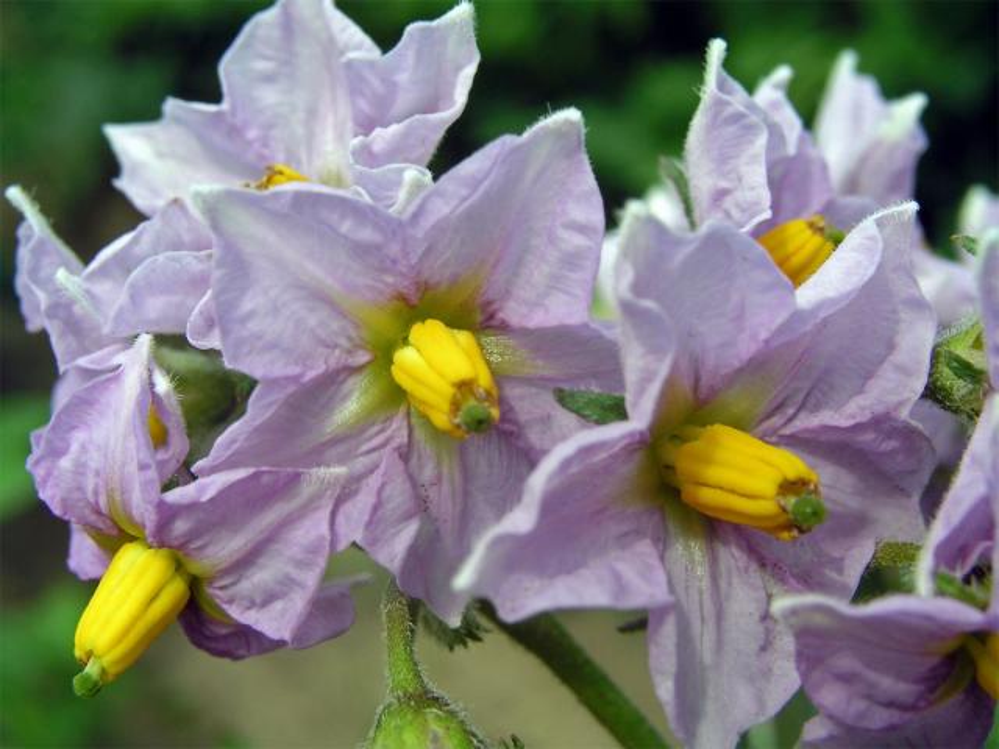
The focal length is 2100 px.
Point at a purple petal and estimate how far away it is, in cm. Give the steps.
Position in the image: (867, 344)
Opposite edges: (787, 431), (912, 219)
Size in the image = sqrt((912 - 787)**2 + (431 - 219)**2) = 246 px
Physical size ~ 1.4 cm
Depth = focal length * physical size / size in the image = 2100 * 1.4 / 246 = 12.0 cm
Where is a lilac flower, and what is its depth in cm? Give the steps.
Position in the image: (695, 473)
Opposite edges: (653, 674), (906, 206)
Size in the image = sqrt((906 - 653)**2 + (674 - 206)**2) = 532 px
Physical size ~ 3.0 cm
Depth = focal length * physical size / size in the image = 2100 * 3.0 / 532 = 11.8 cm
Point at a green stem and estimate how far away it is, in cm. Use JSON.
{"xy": [401, 645], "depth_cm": 12.5}
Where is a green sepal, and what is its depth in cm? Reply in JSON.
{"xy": [959, 370], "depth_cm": 12.0}
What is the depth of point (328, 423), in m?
0.12
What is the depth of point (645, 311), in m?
0.11
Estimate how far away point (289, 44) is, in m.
0.14
